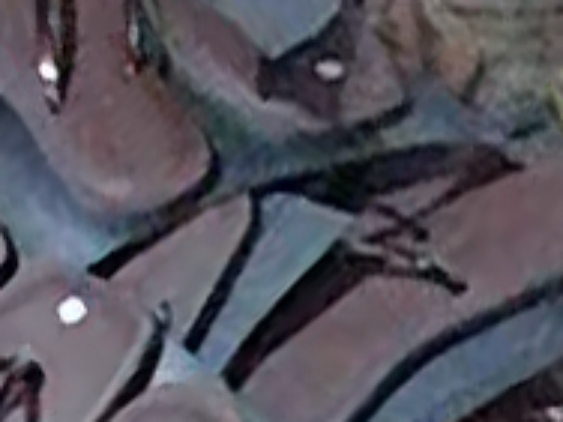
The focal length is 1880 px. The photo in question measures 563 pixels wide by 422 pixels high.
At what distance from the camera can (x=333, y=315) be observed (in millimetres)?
861

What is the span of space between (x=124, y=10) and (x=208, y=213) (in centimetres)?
13.4

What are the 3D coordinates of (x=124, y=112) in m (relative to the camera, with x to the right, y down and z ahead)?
(-0.075, -0.047, 0.893)

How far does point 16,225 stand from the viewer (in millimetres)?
859

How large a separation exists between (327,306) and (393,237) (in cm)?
5.2

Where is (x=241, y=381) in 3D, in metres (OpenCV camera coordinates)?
(-0.018, 0.075, 0.828)

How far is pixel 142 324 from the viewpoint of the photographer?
0.808m

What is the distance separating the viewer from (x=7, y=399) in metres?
0.778

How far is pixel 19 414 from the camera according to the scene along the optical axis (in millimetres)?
778

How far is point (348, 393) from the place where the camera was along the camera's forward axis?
0.838 metres

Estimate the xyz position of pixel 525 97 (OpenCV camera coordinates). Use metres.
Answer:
(0.160, -0.074, 1.261)

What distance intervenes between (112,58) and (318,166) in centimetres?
11.5

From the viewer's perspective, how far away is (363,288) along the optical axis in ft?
2.859

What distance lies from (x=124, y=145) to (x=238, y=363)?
12.0 centimetres

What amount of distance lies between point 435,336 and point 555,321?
0.055 meters

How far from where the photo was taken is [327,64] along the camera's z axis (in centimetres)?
90.8

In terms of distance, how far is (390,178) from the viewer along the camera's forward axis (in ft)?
2.977
